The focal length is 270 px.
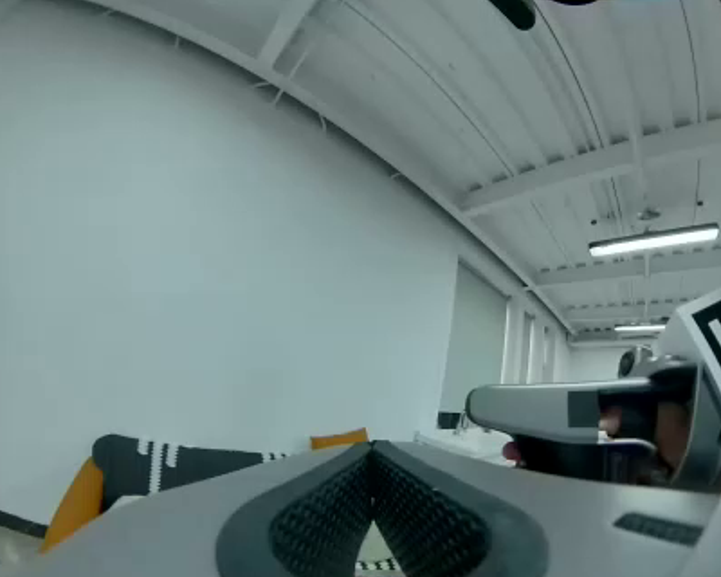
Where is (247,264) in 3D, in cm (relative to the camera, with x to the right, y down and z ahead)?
(-59.4, -13.3, 138.0)

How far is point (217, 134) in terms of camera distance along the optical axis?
52.92 inches

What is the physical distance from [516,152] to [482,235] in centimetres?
95.3

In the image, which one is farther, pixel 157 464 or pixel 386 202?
pixel 386 202

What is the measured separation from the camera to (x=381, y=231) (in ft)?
6.54

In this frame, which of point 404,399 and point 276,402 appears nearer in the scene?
point 276,402

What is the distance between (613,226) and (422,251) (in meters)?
2.03

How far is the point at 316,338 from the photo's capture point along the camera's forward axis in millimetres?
1562

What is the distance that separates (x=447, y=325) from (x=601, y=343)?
442.1cm

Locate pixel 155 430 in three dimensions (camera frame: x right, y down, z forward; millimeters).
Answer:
(-945, 631, 980)

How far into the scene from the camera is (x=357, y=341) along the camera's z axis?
173.3 cm

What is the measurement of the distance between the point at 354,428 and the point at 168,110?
2184mm

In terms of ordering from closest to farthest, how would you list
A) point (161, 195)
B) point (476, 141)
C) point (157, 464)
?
1. point (157, 464)
2. point (161, 195)
3. point (476, 141)

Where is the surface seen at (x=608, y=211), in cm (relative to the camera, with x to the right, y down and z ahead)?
(229.7, -76.0, 196.2)

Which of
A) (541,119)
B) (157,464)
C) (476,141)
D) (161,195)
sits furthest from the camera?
(476,141)

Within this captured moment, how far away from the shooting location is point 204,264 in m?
1.25

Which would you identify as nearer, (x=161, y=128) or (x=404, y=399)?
(x=161, y=128)

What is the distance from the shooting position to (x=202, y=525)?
0.05 meters

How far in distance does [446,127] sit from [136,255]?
205.7 cm

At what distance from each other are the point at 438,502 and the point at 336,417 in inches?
66.00

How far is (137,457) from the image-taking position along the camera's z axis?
849 mm

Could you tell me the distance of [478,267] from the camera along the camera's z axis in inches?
115.53

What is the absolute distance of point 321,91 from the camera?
1.56 metres
